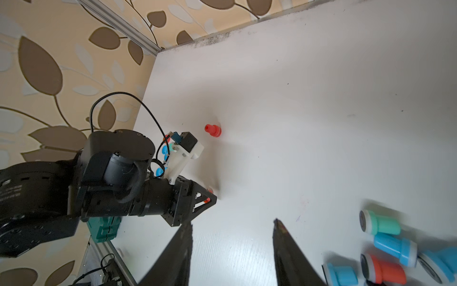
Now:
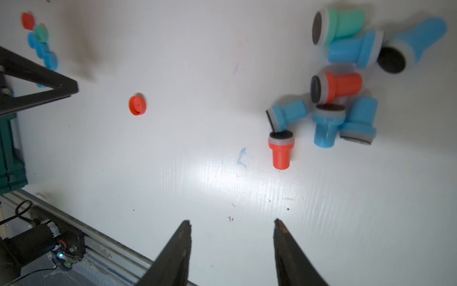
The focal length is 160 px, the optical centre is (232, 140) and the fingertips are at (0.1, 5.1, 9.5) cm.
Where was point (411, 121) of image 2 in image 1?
out of view
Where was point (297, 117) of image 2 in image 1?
[349, 283]
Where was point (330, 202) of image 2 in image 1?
out of view
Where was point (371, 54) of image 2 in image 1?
[410, 258]
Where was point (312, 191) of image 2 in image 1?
out of view
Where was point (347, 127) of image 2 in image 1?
out of view
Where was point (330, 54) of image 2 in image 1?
[375, 242]
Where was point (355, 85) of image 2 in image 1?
[400, 277]
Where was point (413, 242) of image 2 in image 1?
out of view
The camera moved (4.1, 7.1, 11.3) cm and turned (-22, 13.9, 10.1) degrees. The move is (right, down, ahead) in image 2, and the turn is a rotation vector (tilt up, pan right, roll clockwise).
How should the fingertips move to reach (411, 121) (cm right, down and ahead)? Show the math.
In image 1: out of view, so can't triangulate
Depth by eye: about 14.3 cm
Right of the camera = (x - centre x) * depth / focal length = (411 - 232) * 14.3 / 160 = 16.0 cm
Down from the camera = (y - centre y) * depth / focal length = (121 - 140) * 14.3 / 160 = -1.7 cm
From the fingertips = (right, down, depth) - fingertips = (16.0, -1.7, 14.3) - (0.1, 5.1, 9.5) = (15.9, -6.8, 4.8) cm
Would closing now pinch that exact spot? no
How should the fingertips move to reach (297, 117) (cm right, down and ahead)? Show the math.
In image 1: (349, 283)
Lens distortion: small, but non-square pixels can throw off triangulation
Depth by eye: about 15.6 cm
Right of the camera: about 6.4 cm
Down from the camera: about -2.1 cm
From the fingertips = (right, down, depth) - fingertips = (6.4, -2.1, 15.6) - (0.1, 5.1, 9.5) = (6.3, -7.2, 6.1) cm
Would closing now pinch that exact spot? no
